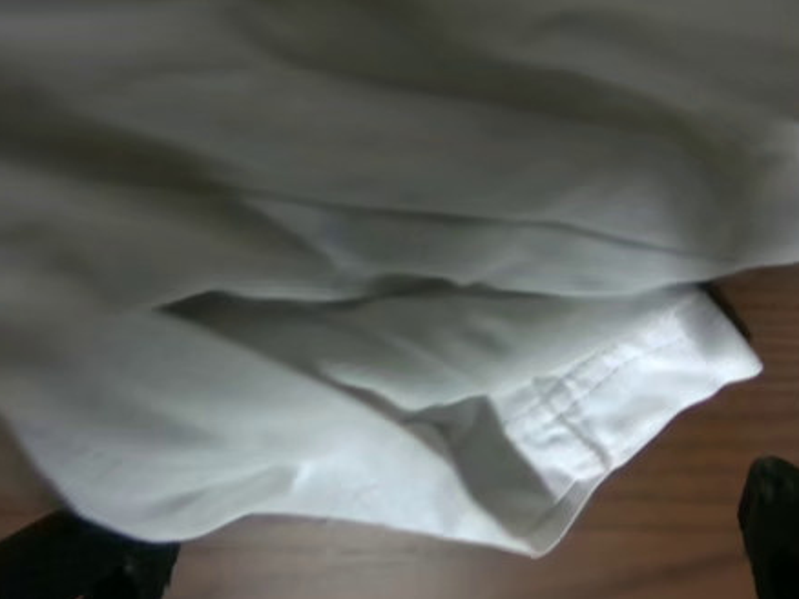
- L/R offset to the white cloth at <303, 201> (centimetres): 2.1 left
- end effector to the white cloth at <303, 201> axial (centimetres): 1.7
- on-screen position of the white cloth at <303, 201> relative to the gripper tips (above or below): above
